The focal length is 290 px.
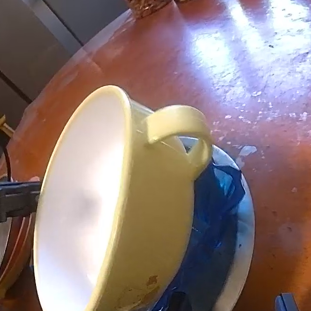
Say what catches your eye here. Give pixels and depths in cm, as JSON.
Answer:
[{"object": "steel plate", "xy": [240, 252], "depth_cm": 11.5}, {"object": "blue plastic dish", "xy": [215, 205], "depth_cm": 12.5}, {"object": "handle", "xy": [177, 120], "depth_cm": 9.3}]

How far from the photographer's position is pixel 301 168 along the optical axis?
0.546ft

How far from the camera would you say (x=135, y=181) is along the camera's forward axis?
88 mm

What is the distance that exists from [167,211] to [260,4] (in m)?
0.391

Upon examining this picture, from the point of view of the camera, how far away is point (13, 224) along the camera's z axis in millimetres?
269

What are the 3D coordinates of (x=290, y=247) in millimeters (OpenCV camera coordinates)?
(74, 50, 140)

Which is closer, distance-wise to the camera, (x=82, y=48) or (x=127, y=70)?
(x=127, y=70)

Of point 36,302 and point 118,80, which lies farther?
point 118,80

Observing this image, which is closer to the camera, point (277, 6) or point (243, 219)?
point (243, 219)

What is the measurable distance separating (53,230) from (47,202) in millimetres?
17

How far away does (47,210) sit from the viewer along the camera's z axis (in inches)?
6.65

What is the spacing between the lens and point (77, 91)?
1.728 feet

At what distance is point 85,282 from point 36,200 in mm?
65

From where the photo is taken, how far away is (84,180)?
0.165 meters

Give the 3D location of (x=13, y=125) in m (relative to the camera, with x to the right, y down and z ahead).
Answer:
(-0.911, -0.234, 1.685)

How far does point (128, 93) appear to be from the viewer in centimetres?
38.2

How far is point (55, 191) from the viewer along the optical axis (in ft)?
0.559

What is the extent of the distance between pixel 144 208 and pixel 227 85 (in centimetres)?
21.1
